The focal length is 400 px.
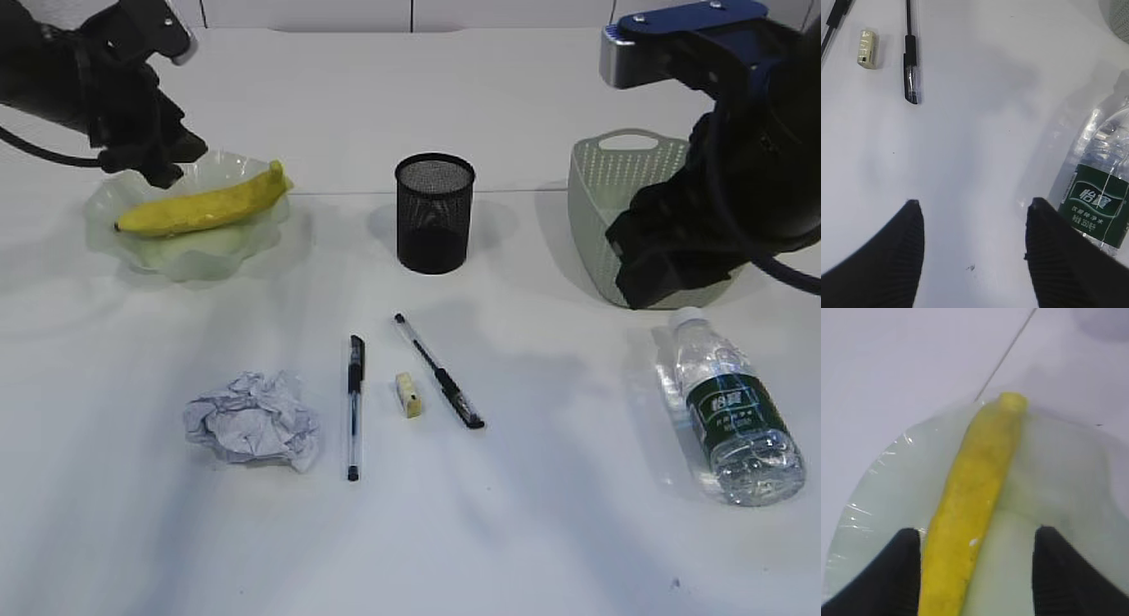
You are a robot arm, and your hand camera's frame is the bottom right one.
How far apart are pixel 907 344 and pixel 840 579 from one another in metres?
0.226

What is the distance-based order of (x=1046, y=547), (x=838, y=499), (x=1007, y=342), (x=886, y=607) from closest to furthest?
(x=886, y=607) < (x=1046, y=547) < (x=1007, y=342) < (x=838, y=499)

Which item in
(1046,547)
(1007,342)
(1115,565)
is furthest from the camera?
(1007,342)

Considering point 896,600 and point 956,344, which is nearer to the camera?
point 896,600

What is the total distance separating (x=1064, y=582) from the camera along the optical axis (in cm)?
8.9

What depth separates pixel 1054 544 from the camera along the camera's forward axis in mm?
106

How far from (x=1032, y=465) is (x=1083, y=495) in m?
0.043

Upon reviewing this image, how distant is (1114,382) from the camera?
28.9 centimetres

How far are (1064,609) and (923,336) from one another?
1.132 ft

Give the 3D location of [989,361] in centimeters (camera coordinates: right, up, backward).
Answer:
(1.2, 8.6, -34.5)

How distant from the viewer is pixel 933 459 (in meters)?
0.307

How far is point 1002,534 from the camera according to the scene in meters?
0.293

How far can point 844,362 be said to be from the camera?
1.417 feet

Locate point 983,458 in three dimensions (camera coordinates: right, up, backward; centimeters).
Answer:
(0.5, 0.2, -26.8)

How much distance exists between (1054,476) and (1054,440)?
2.8 centimetres

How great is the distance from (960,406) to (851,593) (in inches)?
10.67

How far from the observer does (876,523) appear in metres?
0.304

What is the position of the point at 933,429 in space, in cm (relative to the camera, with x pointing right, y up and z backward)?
(-3.3, 2.6, -32.3)

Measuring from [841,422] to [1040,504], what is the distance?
226mm

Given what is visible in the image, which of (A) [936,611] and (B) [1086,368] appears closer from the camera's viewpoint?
(A) [936,611]

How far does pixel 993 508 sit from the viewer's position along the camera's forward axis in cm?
27.7

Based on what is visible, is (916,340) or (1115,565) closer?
(1115,565)

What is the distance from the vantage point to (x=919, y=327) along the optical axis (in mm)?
397
